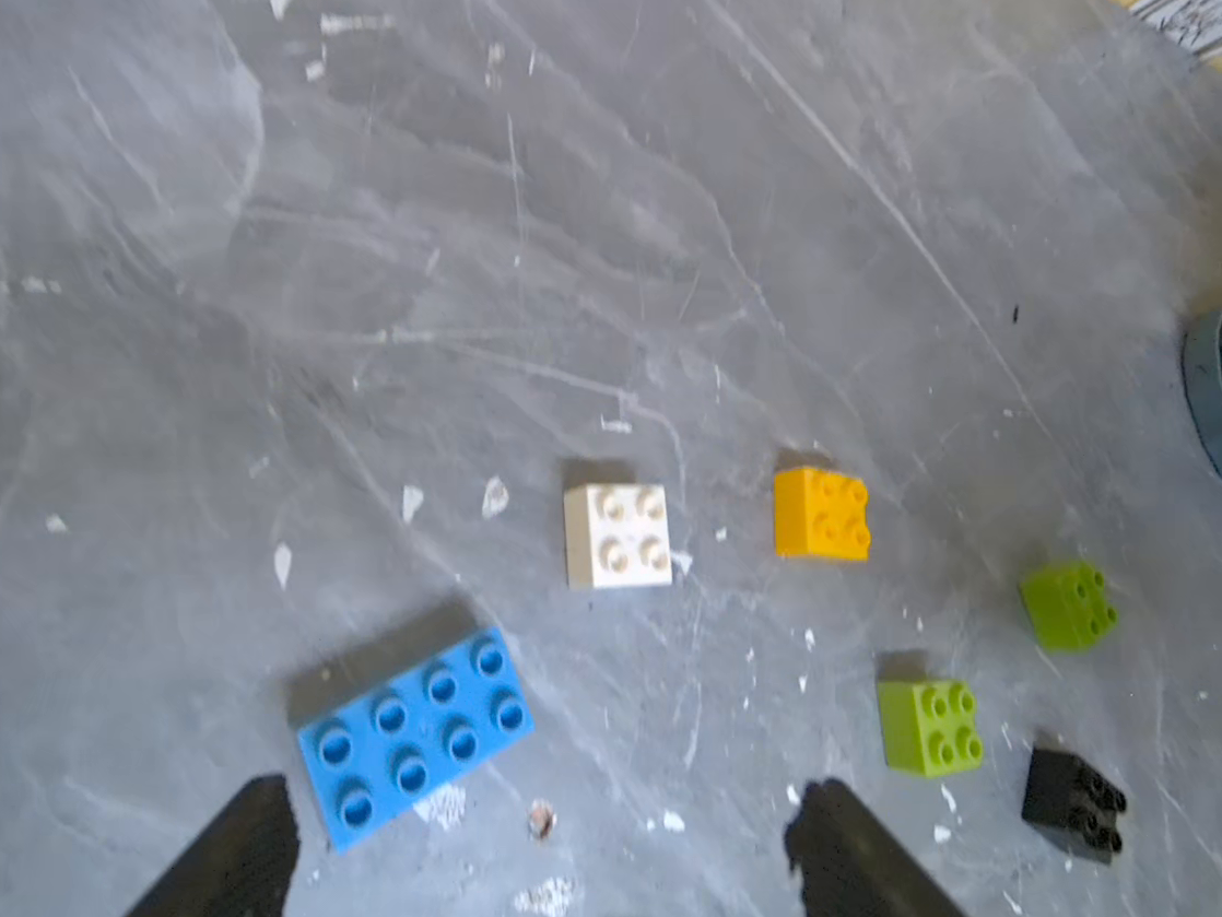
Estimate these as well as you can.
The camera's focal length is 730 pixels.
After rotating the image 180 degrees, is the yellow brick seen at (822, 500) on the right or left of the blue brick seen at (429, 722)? Left.
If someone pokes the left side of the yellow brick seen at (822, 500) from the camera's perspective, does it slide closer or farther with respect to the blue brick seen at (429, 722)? Farther.
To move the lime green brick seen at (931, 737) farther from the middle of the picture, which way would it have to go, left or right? Right.
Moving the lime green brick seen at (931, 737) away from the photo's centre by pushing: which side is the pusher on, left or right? Left.
